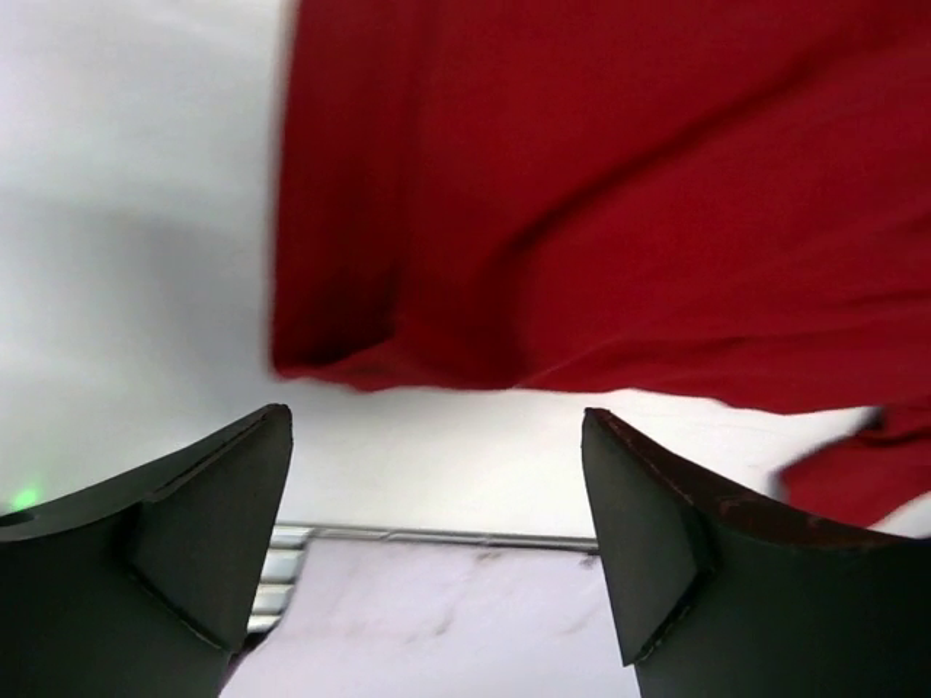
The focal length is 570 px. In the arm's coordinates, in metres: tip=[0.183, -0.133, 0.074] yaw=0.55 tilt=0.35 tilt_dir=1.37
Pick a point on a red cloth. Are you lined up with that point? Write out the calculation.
Red cloth: at (554, 195)
Spot straight below the gripper: (398, 301)
Error right in the image: about 0.053 m
Error up in the image: about 0.033 m
Image right, in the arm's axes = (cos(yaw), sin(yaw)) = (cos(0.55), sin(0.55)) = (0.853, 0.523)
Image up, in the arm's axes = (-sin(yaw), cos(yaw)) = (-0.523, 0.853)
Move = error right * image right + error up * image up = 0.053 * (0.853, 0.523) + 0.033 * (-0.523, 0.853) = (0.028, 0.056) m
Target = tip + move = (0.183, -0.133) + (0.028, 0.056) = (0.211, -0.077) m
Length of the move = sqrt(0.028^2 + 0.056^2) = 0.063 m
Lined up (within 0.02 m)? 0.063 >= 0.02, so no
